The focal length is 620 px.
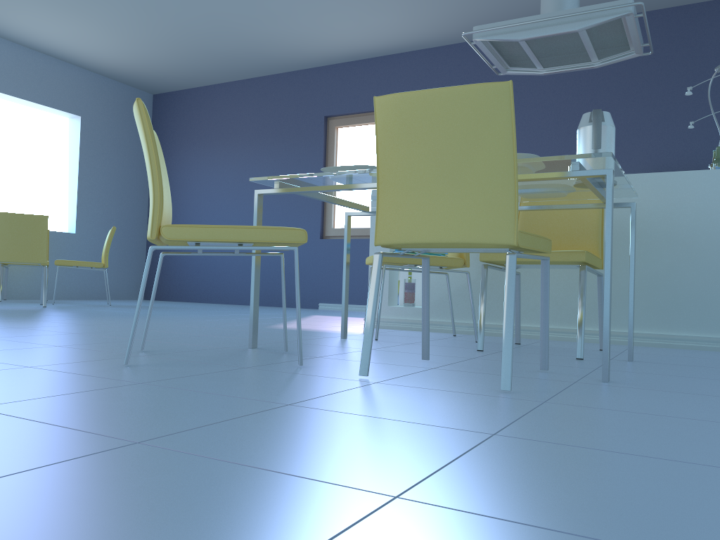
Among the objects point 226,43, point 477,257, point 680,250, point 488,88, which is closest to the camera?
point 488,88

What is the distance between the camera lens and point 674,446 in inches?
36.7

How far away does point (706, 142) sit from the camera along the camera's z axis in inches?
186

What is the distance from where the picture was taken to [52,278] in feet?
21.2

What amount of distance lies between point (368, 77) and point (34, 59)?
3357mm

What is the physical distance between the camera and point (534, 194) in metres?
2.23

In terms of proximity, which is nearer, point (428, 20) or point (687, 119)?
point (687, 119)

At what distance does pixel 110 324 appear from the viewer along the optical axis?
312 centimetres

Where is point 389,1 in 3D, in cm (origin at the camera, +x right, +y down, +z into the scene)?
(24, -212, 494)

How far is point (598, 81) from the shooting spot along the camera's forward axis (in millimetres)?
5108

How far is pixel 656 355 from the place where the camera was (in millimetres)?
2426

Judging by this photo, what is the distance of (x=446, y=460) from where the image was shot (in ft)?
2.66

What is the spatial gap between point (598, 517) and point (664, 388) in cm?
105

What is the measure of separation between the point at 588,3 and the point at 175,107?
4.72 m

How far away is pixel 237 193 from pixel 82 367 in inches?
216

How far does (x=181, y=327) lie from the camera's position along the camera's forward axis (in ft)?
10.1

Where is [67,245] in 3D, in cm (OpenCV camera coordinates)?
(-310, -26, 660)

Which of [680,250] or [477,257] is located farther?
[477,257]

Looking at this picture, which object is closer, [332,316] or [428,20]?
[332,316]

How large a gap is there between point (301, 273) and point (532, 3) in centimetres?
327

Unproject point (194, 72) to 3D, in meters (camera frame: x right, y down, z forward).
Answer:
(-1.79, -2.14, 6.76)

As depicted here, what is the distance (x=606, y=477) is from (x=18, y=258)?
191 inches

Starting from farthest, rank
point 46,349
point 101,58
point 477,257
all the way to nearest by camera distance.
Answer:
point 101,58 → point 477,257 → point 46,349
